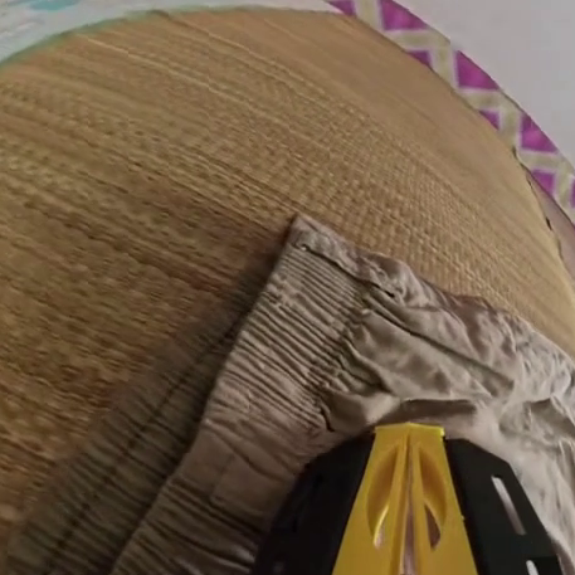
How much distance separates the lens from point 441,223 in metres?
0.427

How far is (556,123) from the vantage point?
142.8cm

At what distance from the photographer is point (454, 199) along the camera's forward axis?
1.689 feet

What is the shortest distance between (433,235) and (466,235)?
9.3 cm

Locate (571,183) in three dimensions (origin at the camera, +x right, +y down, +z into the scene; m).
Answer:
(1.427, -0.715, 1.545)

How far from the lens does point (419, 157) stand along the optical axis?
544 millimetres

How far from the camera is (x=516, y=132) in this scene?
1541 millimetres

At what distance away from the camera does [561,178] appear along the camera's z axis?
1560 mm

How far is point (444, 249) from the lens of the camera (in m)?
0.386

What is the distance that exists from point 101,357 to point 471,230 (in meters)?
0.476

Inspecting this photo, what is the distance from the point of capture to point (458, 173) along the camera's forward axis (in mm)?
622

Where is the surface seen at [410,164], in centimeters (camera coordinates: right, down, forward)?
(16.2, -18.7, 50.1)
